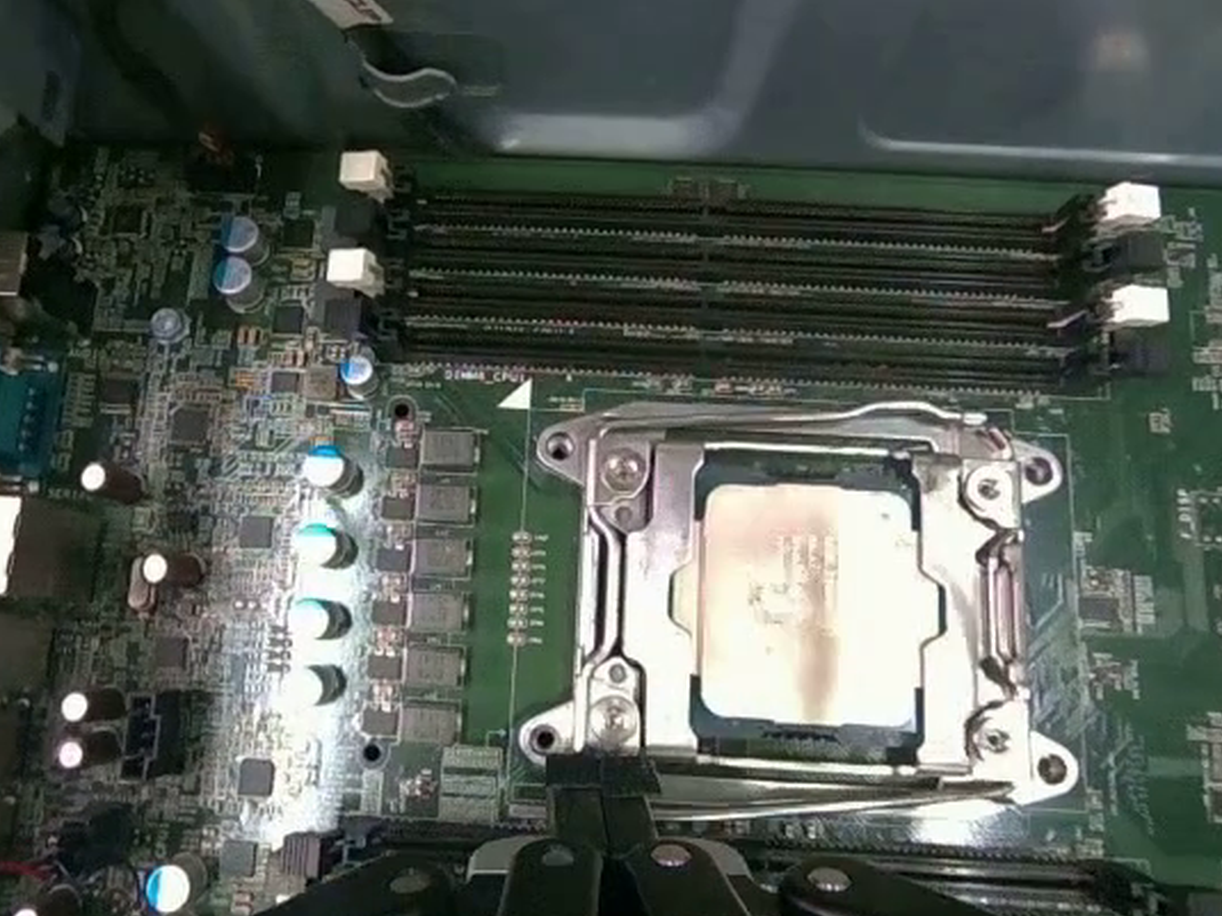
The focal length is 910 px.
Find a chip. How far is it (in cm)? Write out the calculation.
Location: (451, 448)
Endpoints: (421, 450), (478, 450)
Size in pixels = 478 − 421 = 57 px
Real size ≈ 1.1 cm
Distance from the camera = focal length × real size / size in pixels = 910 × 1.1 / 57 = 17.6 cm
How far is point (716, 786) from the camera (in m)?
0.17
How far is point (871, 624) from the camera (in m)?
0.17
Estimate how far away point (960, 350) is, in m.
0.18
